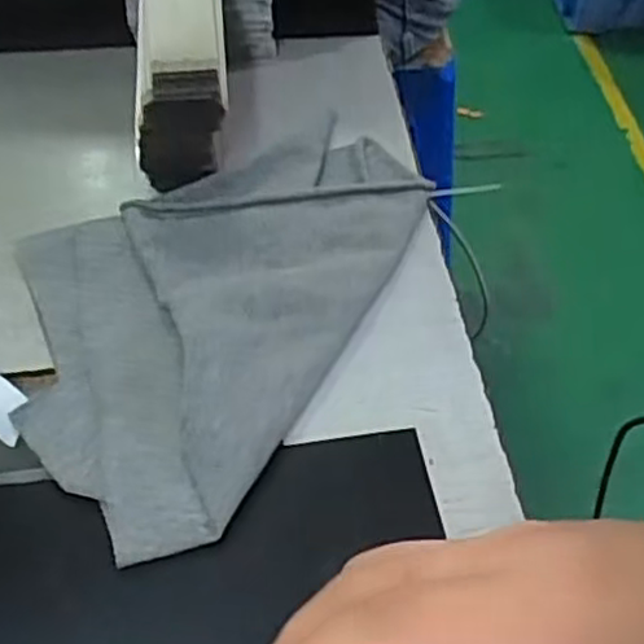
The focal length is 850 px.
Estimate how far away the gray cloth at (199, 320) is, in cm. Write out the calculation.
Endpoints: (387, 151), (115, 564)
Physical size: about 20.6 cm
Apparent size = sqrt((387 - 115)^2 + (564 - 151)^2) = 495 px
Depth = focal length * physical size / apparent size = 850 * 20.6 / 495 = 35.4 cm
